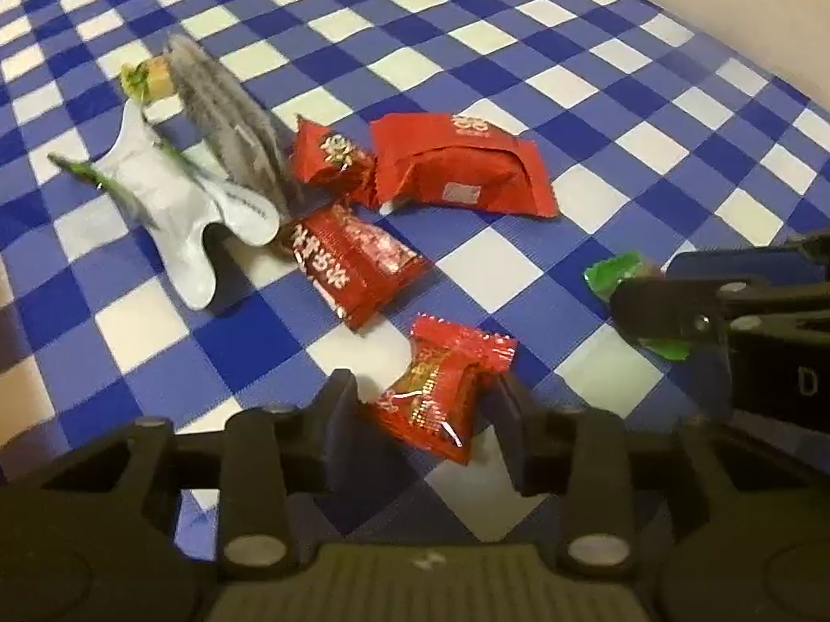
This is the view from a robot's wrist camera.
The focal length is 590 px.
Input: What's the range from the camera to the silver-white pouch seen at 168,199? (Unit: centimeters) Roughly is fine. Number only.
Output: 19
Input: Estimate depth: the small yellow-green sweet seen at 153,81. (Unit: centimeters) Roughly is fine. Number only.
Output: 25
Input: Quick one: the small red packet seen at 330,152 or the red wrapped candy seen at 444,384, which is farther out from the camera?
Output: small red packet
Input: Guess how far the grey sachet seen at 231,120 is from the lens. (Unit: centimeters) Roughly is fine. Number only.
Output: 19
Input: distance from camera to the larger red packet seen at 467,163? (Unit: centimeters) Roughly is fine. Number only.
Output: 21
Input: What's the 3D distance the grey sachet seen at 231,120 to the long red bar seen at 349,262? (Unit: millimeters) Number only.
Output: 63
